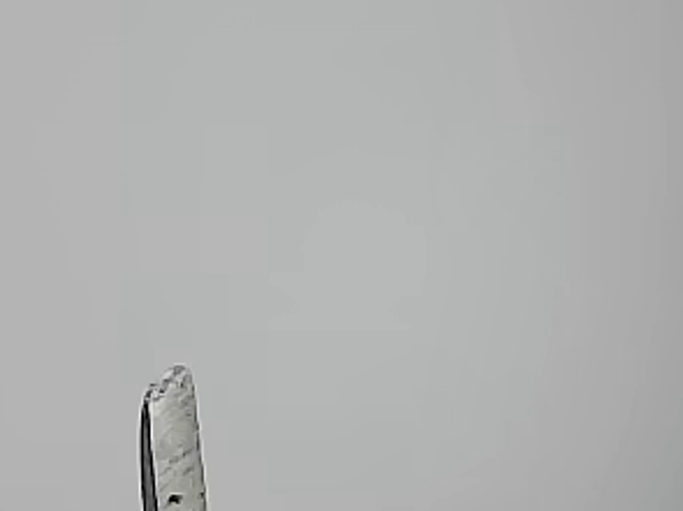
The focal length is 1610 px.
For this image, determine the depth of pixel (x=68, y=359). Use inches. 12.4 inches, roughly.
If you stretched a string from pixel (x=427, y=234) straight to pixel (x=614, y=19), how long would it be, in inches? Roughly 4.2 inches in a straight line.
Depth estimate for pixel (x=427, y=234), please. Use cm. Maybe 41.1 centimetres.
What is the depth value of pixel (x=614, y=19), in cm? Its depth is about 47.1 centimetres.
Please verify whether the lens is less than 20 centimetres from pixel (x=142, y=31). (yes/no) no
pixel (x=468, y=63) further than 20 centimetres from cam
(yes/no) yes
